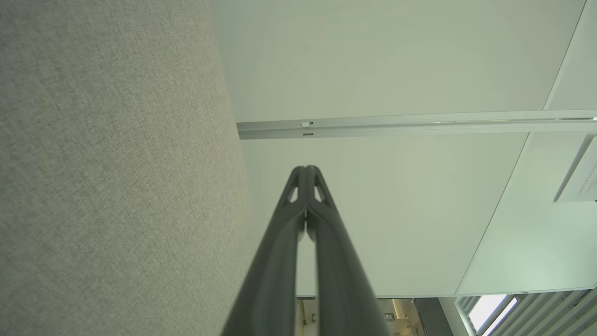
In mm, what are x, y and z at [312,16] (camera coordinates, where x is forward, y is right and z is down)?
(528, 30, -334)

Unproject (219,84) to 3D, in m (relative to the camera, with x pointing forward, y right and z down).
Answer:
(0.334, -0.117, -0.111)

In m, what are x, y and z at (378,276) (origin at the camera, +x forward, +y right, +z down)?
(1.035, 0.361, 0.535)

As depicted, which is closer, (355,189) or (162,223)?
(162,223)

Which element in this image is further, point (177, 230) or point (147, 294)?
point (177, 230)

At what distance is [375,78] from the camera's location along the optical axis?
60.0 cm

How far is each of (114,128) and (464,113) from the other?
2.641 ft

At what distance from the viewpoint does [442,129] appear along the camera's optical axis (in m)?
0.689

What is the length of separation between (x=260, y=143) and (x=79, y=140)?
592 millimetres

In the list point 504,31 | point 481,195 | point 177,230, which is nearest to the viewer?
point 177,230

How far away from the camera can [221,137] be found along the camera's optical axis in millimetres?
330

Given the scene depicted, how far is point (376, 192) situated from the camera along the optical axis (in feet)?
2.623

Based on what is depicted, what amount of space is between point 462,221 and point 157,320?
1.010 m

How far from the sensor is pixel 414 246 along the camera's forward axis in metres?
0.931

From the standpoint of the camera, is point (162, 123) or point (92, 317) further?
point (162, 123)

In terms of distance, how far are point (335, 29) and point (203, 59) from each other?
381 millimetres

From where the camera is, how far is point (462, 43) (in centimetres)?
57.5

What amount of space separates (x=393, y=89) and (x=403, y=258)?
73.2 centimetres

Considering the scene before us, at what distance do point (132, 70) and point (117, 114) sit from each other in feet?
0.125

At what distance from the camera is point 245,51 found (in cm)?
57.4

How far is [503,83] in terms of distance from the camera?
0.621 meters

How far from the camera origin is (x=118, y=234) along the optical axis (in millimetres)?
152

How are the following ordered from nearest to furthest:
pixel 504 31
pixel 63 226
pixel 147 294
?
1. pixel 63 226
2. pixel 147 294
3. pixel 504 31
